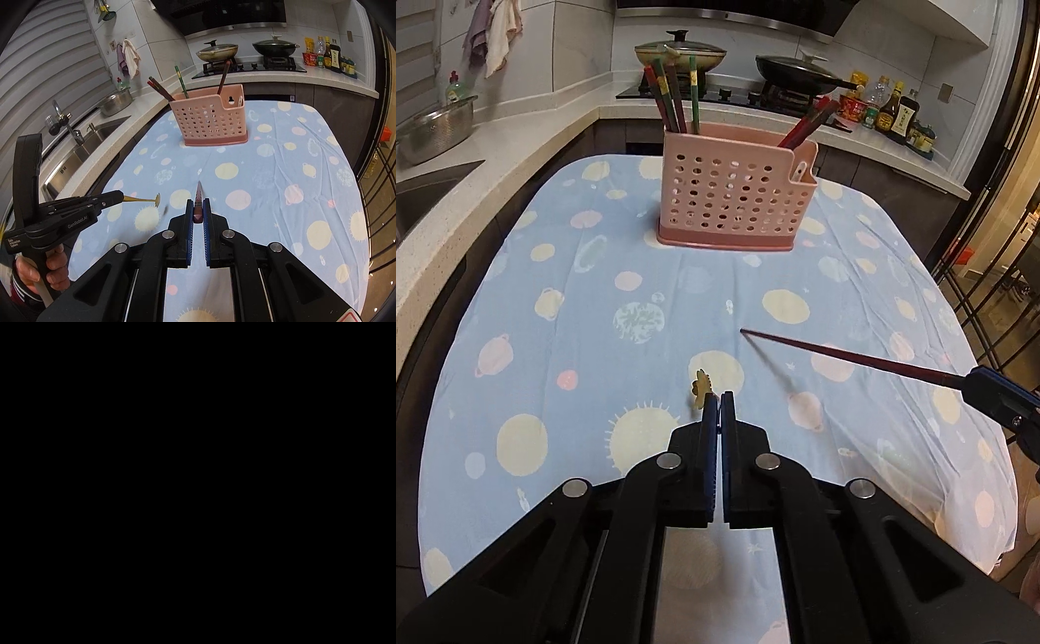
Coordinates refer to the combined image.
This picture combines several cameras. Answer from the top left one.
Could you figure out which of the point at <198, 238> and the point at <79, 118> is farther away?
the point at <79, 118>
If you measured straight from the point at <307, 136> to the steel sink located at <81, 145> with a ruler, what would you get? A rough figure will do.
108 cm
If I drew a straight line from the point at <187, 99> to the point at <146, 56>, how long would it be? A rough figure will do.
77 cm
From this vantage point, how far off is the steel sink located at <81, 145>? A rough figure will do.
72 cm
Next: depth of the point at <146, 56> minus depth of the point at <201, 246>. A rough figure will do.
54 cm
